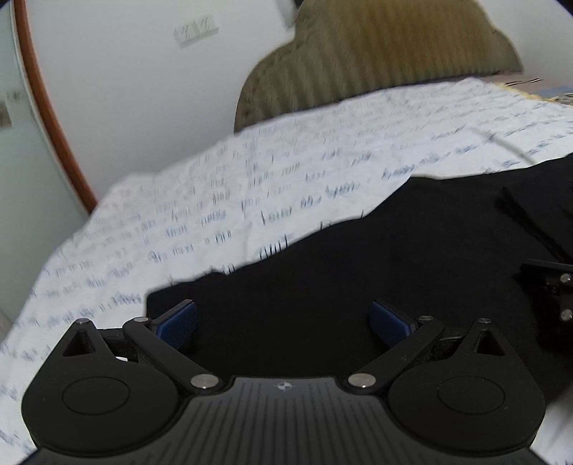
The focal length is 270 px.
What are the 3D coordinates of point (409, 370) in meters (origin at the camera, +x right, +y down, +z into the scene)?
(0.034, 0.036, 0.061)

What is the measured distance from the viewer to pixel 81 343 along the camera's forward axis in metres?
0.075

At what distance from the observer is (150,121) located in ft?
3.254

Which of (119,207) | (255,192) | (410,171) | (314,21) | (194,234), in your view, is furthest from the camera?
(314,21)

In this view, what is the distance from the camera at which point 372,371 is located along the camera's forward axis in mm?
65

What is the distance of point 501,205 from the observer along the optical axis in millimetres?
186

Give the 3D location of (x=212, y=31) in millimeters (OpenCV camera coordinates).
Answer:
(-296, -863, 854)

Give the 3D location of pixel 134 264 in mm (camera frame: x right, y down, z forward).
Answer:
(-201, 37, 323)

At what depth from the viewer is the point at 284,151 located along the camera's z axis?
49.1cm

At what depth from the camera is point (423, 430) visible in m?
0.040

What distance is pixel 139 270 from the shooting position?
308 millimetres

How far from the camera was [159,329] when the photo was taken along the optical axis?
10.0cm

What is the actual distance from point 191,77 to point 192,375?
118.2 centimetres

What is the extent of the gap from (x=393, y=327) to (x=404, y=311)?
5.4 centimetres

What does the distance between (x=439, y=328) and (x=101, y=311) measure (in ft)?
1.083

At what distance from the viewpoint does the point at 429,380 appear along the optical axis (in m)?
0.055

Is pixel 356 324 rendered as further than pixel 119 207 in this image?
No

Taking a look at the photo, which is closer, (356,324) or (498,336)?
(498,336)

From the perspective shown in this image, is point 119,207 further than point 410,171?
Yes

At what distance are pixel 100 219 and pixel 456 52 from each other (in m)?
1.786

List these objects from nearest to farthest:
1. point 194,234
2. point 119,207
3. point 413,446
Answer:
point 413,446, point 194,234, point 119,207

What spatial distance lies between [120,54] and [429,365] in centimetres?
134.7

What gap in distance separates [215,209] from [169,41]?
0.990 m
